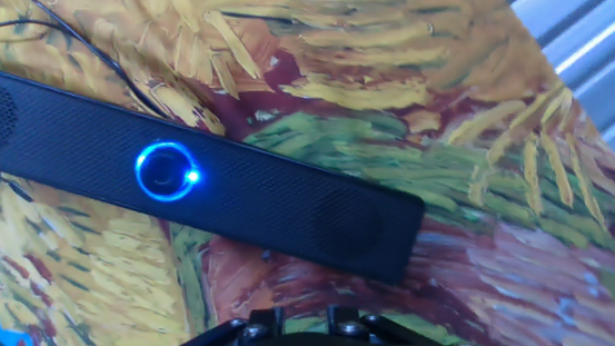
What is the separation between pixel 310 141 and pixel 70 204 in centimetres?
17.1

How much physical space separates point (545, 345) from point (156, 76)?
33.6 centimetres

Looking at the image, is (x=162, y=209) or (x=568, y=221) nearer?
(x=162, y=209)

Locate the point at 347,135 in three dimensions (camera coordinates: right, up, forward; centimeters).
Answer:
(2.8, 2.7, 35.3)

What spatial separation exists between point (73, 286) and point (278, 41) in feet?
0.728

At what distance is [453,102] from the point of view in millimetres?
354

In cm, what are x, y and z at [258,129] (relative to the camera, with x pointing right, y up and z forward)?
(-3.4, 3.0, 35.1)

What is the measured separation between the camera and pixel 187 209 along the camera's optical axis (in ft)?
0.979

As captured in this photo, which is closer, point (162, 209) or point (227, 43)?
point (162, 209)

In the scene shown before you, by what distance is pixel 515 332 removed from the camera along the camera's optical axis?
1.183 feet

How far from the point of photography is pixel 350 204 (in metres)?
0.299

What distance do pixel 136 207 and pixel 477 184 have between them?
0.229 metres

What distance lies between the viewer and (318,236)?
299 mm

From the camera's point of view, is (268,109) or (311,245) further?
(268,109)

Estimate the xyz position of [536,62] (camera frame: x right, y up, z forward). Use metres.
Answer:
(0.161, 0.077, 0.354)

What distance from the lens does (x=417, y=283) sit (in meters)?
0.357

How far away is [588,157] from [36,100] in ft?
1.197

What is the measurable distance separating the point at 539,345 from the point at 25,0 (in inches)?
17.07

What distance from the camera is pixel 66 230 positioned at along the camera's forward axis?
351 mm

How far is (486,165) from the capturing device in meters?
0.356

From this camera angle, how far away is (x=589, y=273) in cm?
36.1
